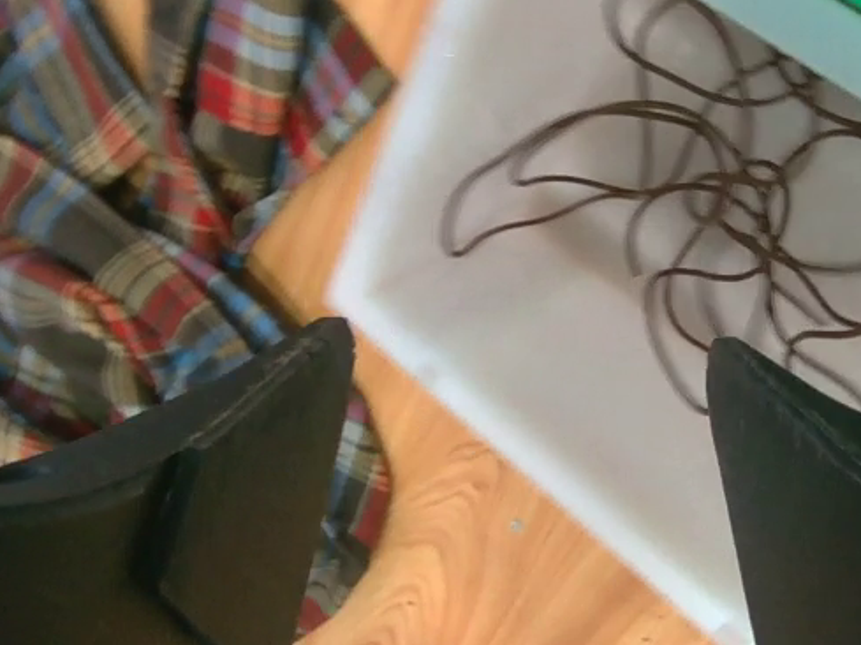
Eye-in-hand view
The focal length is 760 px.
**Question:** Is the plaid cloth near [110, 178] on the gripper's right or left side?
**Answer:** Left.

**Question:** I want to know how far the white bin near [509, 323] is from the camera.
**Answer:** 20 centimeters.

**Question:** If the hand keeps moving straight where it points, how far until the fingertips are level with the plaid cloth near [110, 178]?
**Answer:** 16 centimeters.

